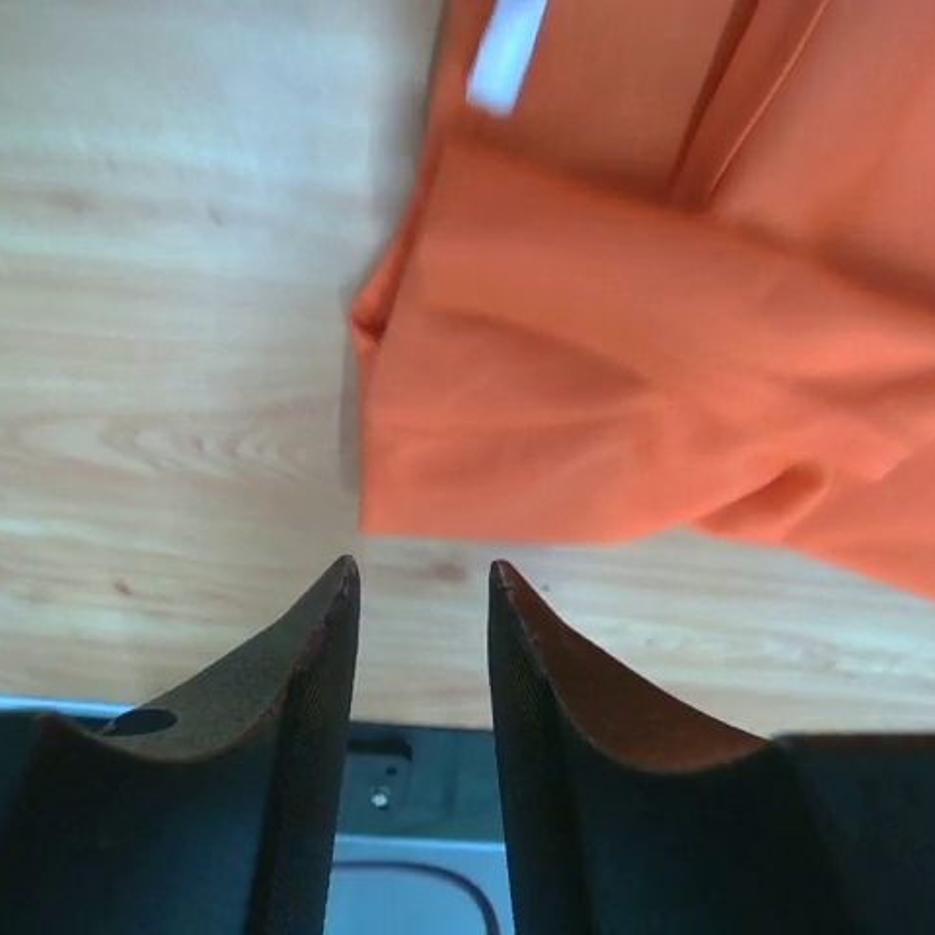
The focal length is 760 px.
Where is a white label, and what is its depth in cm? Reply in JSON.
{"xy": [507, 43], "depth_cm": 16.5}
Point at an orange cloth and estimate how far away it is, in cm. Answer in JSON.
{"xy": [715, 291], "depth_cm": 18.9}
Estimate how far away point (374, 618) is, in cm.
32.1
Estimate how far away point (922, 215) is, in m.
0.20
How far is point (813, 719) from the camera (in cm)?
37.6
